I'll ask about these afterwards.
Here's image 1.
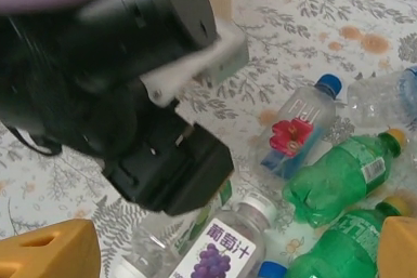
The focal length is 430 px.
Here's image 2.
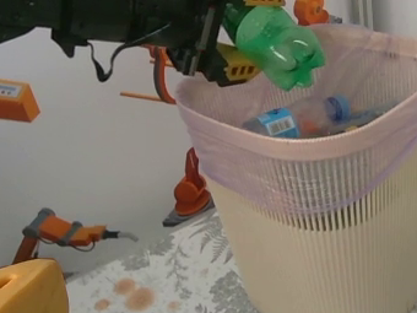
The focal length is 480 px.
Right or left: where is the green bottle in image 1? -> Right.
